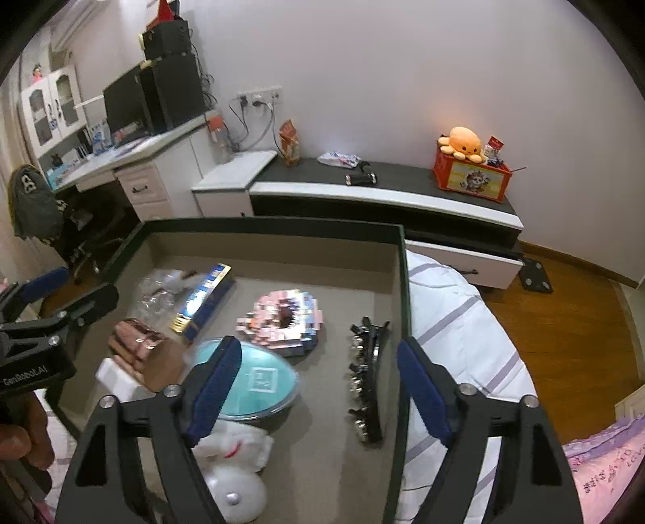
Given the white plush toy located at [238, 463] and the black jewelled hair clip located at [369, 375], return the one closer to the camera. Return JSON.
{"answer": "white plush toy"}

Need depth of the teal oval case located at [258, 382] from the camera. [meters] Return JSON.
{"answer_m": 0.137}

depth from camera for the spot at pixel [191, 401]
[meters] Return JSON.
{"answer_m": 0.065}

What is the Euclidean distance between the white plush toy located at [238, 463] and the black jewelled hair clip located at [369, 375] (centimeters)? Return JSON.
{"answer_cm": 10.2}

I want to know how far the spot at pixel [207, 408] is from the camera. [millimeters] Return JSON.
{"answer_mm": 70}

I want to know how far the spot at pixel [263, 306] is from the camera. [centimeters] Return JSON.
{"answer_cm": 18.6}

